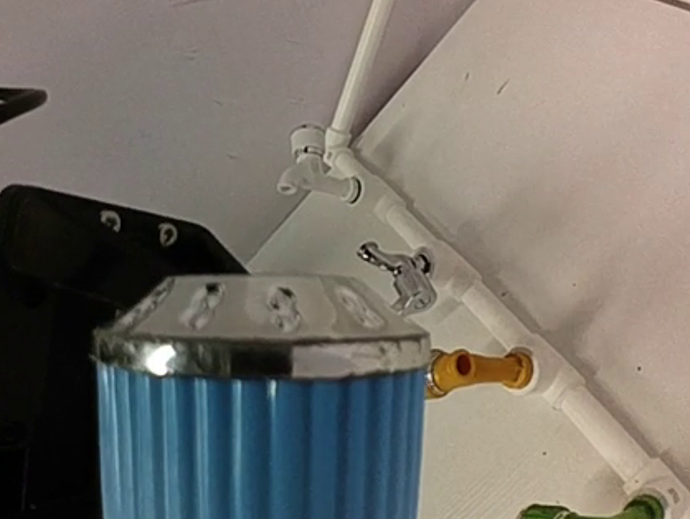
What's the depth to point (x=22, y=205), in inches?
4.8
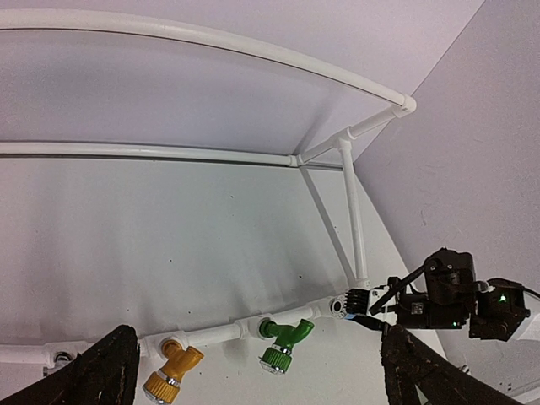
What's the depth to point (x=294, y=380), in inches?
16.8
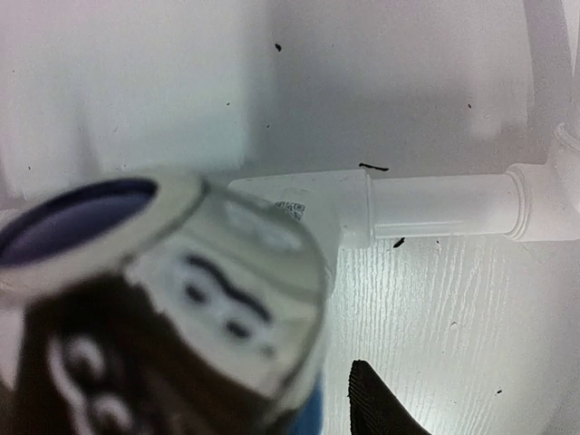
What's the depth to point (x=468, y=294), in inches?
5.6
